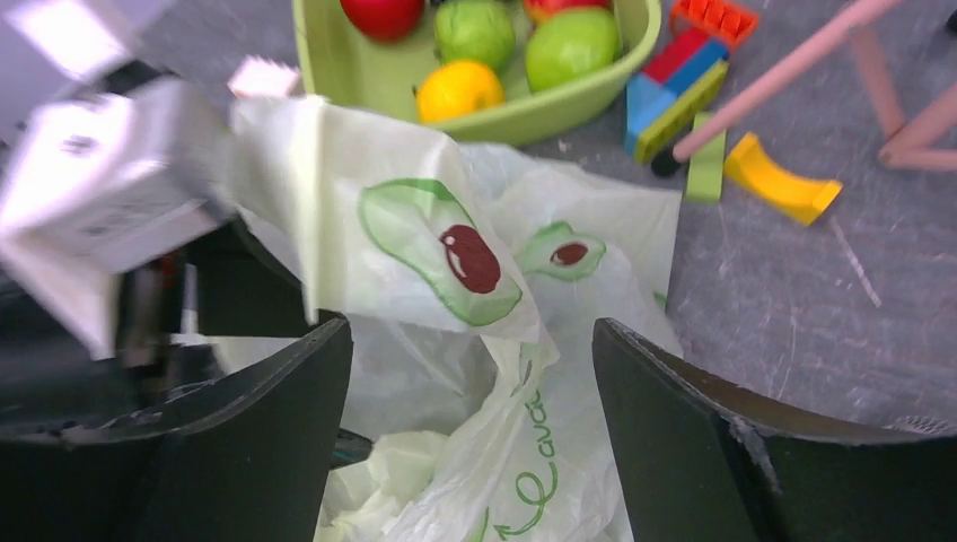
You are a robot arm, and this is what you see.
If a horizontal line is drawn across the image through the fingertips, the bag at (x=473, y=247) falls above it.
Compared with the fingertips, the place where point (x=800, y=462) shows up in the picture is lower.
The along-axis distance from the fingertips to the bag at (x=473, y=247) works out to 3 centimetres.
